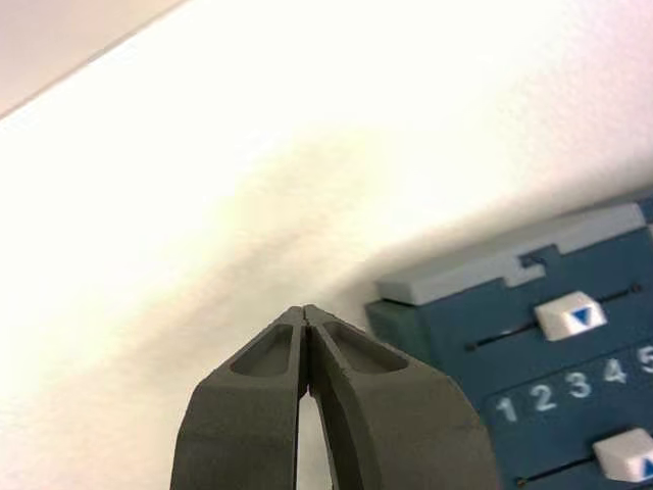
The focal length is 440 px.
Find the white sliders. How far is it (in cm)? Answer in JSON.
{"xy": [574, 315], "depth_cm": 16.7}
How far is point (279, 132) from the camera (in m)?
0.275
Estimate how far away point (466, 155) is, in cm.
27.0
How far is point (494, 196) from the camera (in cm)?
26.8
